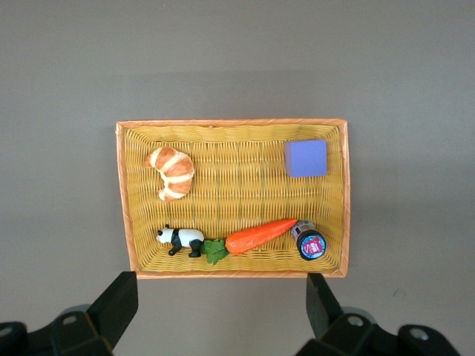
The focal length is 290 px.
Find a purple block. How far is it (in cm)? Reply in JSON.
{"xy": [306, 156], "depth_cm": 48.9}
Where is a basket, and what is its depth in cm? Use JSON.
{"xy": [243, 189], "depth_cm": 55.8}
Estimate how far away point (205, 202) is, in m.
0.56
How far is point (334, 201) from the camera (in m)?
0.53
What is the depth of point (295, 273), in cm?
51.6
